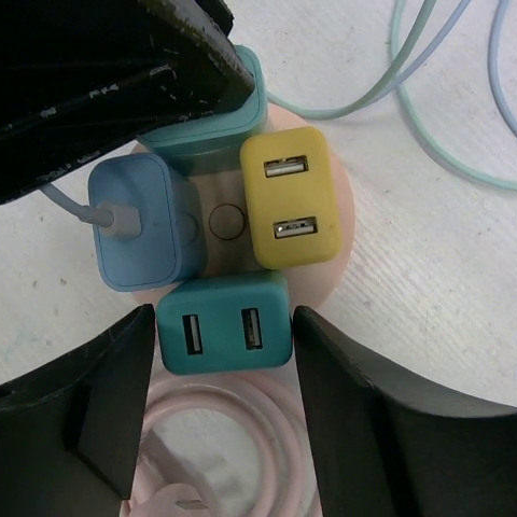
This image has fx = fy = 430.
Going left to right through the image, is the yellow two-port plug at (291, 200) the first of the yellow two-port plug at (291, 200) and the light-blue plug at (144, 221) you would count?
No
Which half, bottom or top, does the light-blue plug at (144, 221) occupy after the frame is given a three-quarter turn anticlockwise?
Top
